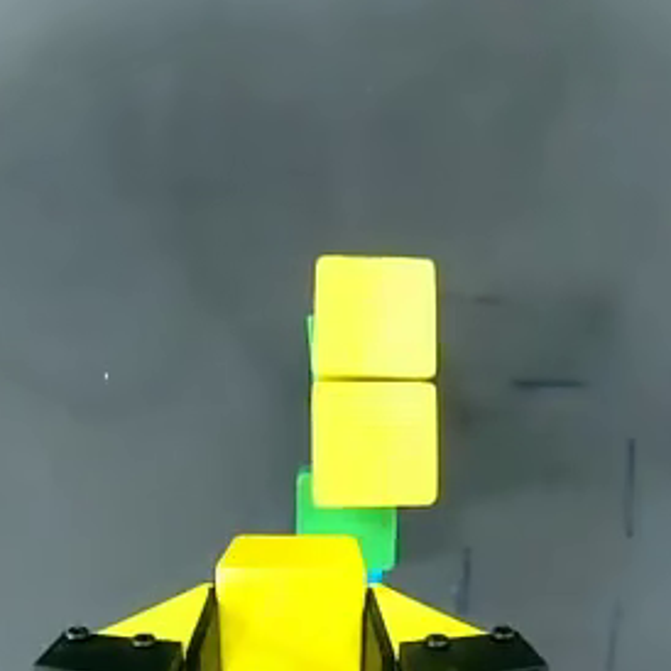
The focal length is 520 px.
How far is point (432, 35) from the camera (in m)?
0.218
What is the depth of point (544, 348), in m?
0.209
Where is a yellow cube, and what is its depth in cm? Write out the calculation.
Position in the image: (373, 299)
Edges: (314, 317), (434, 317)
Size in pixels = 434 − 314 = 120 px
True size ≈ 2.9 cm
Depth = focal length × true size ÷ size in pixels = 520 × 2.9 ÷ 120 = 12.6 cm
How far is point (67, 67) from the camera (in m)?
0.227
